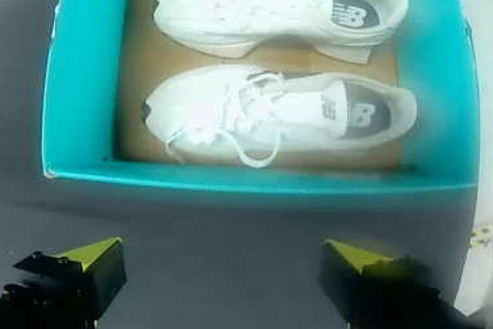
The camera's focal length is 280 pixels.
The white shoe at <222, 111> less wide than 3 cm? Answer: No.
If I'm looking through this camera, how far away is the white shoe at <222, 111> in centimeters? Tell me briefly. Answer: About 25.8 cm.
